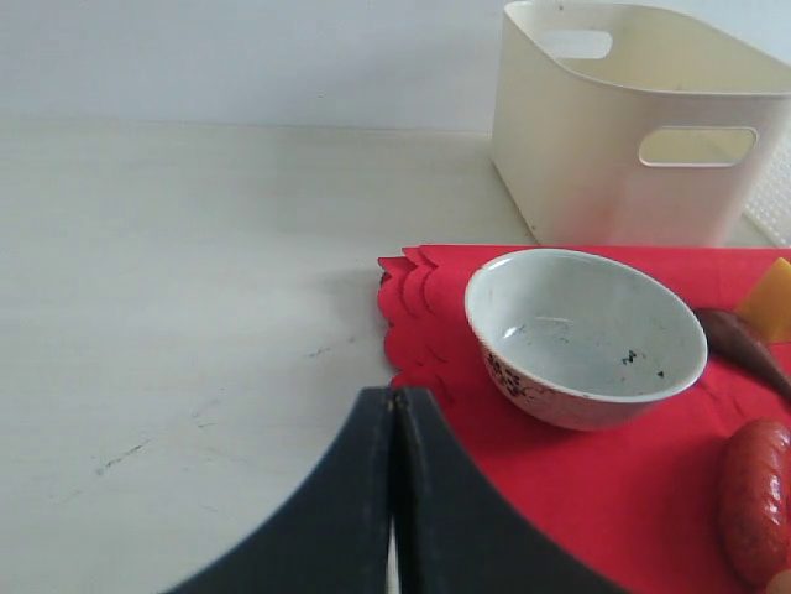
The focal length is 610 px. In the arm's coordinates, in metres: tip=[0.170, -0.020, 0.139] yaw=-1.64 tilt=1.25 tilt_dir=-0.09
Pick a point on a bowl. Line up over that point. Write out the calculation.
Bowl: pixel (586, 339)
Spot straight below the gripper: below the image
Error right in the image ≈ 0.124 m
Error up in the image ≈ 0.188 m
Image right, in the arm's axes = (cos(yaw), sin(yaw)) = (cos(-1.64), sin(-1.64)) = (-0.069, -0.998)
Image up, in the arm's axes = (-sin(yaw), cos(yaw)) = (0.998, -0.069)
Move = error right × image right + error up × image up = 0.124 × (-0.069, -0.998) + 0.188 × (0.998, -0.069) = (0.179, -0.137) m
Target = tip + move = (0.170, -0.020) + (0.179, -0.137) = (0.349, -0.157) m
Length of the move = √(0.179² + (-0.137)²) = 0.225 m
Lined up already (within 0.02 m)? 0.225 ≥ 0.02, so no
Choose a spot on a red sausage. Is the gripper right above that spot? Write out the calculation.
Red sausage: pixel (754, 475)
Spot straight below the gripper: below the image
Error right in the image ≈ 0.170 m
Error up in the image ≈ 0.085 m
Image right, in the arm's axes = (cos(yaw), sin(yaw)) = (cos(-1.64), sin(-1.64)) = (-0.069, -0.998)
Image up, in the arm's axes = (-sin(yaw), cos(yaw)) = (0.998, -0.069)
Move = error right × image right + error up × image up = 0.170 × (-0.069, -0.998) + 0.085 × (0.998, -0.069) = (0.073, -0.176) m
Target = tip + move = (0.170, -0.020) + (0.073, -0.176) = (0.243, -0.196) m
Length of the move = √(0.073² + (-0.176)²) = 0.191 m
Lined up (within 0.02 m)? 0.191 ≥ 0.02, so no
